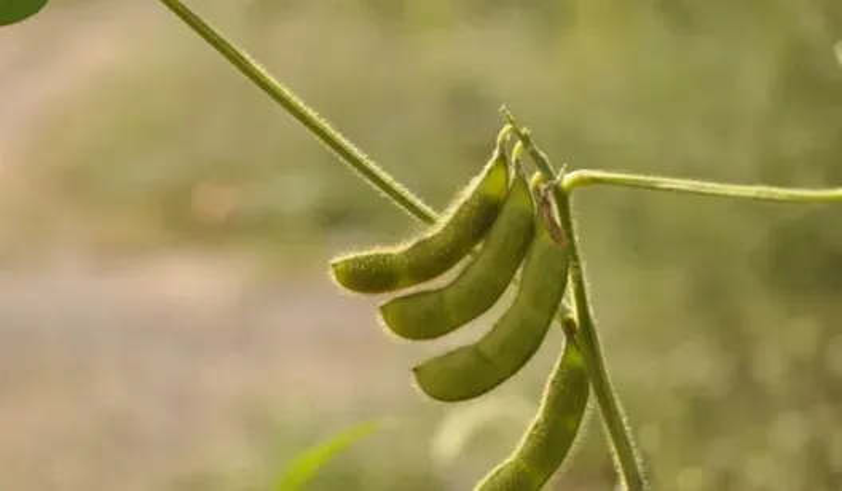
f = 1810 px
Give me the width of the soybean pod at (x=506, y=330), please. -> About 1 centimeter.
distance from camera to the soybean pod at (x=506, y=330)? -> About 40 centimeters.
